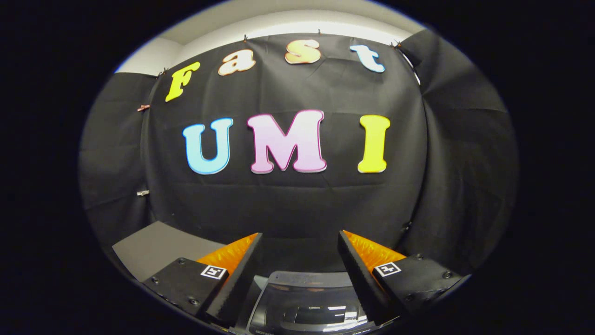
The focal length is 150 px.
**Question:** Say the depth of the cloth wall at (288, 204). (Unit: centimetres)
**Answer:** The depth is 72.5cm.

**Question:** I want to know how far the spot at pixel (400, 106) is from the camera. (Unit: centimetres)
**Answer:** Around 61.1cm.

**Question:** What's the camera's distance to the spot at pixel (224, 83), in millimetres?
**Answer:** Around 579mm.

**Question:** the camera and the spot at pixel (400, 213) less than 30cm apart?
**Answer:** No.

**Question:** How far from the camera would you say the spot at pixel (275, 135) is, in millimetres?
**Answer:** Approximately 653mm.

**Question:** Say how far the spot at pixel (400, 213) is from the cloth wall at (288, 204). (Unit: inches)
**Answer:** The distance is about 27.0in.

